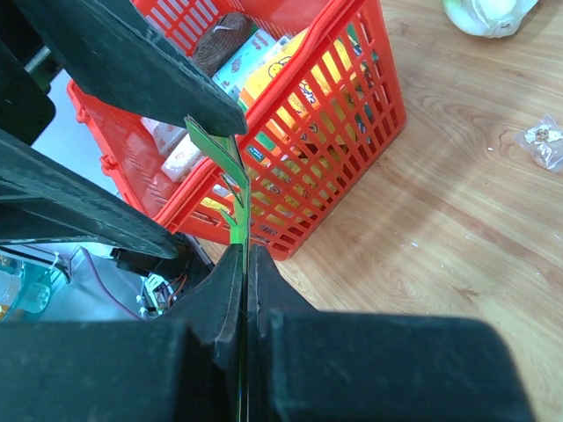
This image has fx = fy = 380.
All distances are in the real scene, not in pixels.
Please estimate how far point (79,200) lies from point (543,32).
55.9 centimetres
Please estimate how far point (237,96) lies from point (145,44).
46.7 centimetres
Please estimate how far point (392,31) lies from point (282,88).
36.7 centimetres
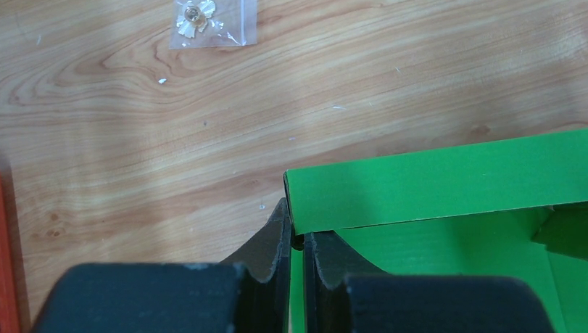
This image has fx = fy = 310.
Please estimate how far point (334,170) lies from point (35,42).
25.4 centimetres
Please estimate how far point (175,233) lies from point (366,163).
14.2 centimetres
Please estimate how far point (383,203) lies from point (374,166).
1.3 centimetres
